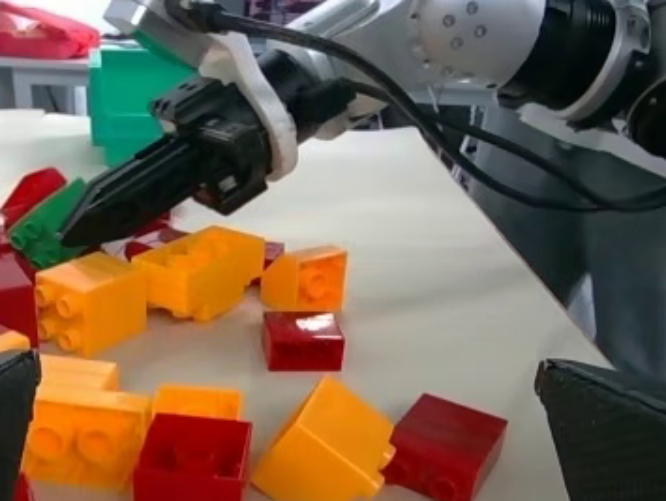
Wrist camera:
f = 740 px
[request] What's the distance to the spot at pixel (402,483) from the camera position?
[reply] About 25 centimeters.
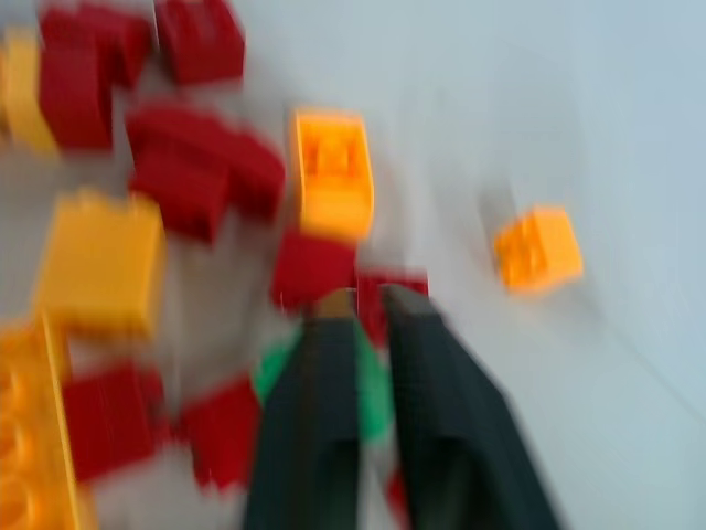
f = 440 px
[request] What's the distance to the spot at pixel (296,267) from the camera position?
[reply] About 17 centimeters.
